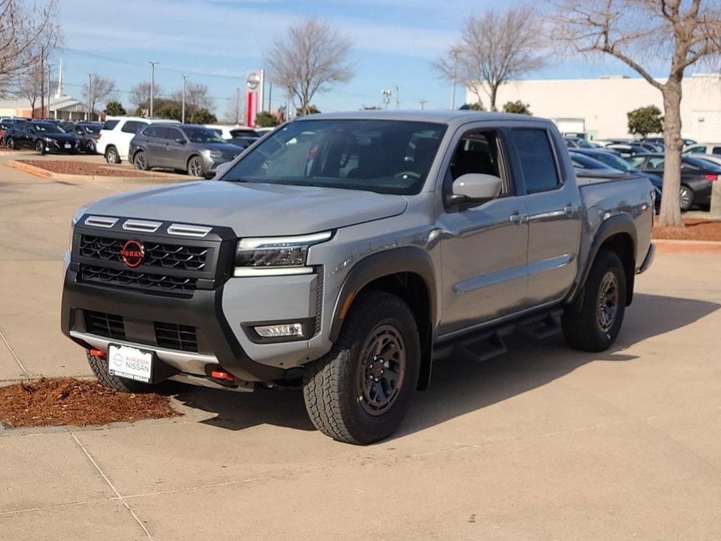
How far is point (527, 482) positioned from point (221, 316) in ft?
6.07

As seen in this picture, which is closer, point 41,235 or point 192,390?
point 192,390

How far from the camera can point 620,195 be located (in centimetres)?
818

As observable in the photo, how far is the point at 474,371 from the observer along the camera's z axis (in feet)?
24.6

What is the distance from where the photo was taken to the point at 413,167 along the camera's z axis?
20.1 ft

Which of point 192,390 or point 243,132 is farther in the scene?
point 243,132

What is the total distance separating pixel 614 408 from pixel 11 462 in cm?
391

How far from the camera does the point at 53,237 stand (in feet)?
43.8

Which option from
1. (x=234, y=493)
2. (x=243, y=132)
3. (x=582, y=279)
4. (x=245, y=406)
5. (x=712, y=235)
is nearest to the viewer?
(x=234, y=493)

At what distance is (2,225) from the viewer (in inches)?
563

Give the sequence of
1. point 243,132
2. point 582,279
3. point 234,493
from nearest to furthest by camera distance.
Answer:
point 234,493
point 582,279
point 243,132

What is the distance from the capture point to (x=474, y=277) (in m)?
6.30

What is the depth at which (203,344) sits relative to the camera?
5.02 m

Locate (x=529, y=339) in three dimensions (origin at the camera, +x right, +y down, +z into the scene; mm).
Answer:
(1541, 628, 8749)

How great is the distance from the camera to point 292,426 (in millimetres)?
5914

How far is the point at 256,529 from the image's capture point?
14.4 feet

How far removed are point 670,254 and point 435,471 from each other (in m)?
10.8

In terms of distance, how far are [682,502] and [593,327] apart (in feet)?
10.2

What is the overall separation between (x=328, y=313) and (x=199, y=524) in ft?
4.22

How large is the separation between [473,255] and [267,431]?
5.72 feet

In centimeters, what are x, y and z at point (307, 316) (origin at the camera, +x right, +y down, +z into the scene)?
(-27, 24, 500)

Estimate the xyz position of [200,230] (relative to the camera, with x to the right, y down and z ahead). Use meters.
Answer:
(-0.84, -0.21, 5.04)

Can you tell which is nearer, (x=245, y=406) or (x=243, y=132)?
(x=245, y=406)
